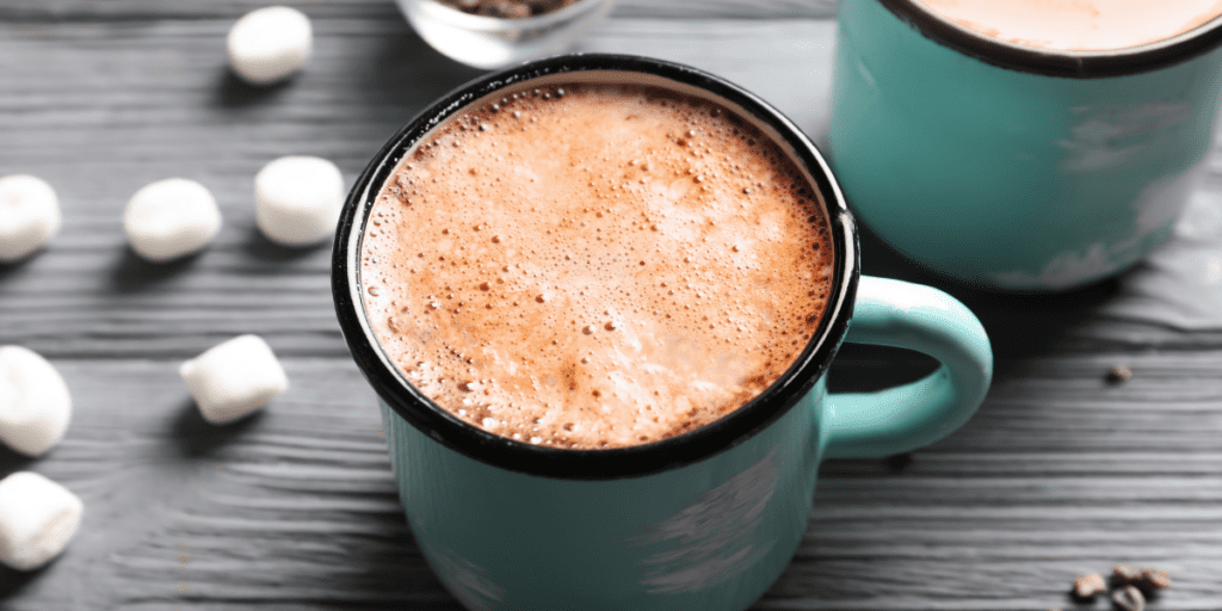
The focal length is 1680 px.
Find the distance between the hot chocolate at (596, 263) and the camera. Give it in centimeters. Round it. 27
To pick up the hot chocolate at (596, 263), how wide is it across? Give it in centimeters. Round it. 7
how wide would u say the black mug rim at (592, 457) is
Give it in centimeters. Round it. 8
